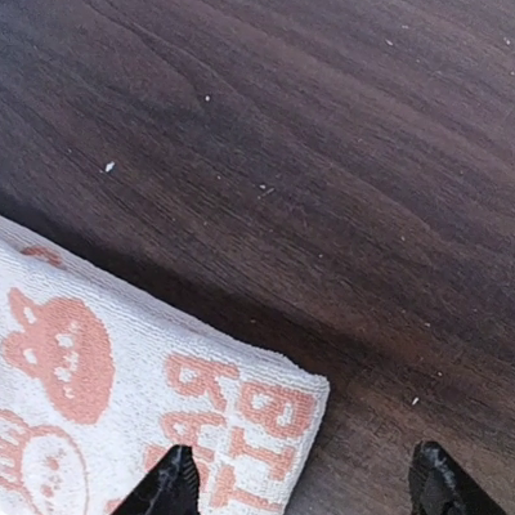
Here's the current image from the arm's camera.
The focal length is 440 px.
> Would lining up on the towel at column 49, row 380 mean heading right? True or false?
False.
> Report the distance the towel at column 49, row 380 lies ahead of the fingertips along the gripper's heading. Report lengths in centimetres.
4.9cm.
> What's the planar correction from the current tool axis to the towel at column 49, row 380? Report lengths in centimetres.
Left by 10.1cm, down by 2.6cm.
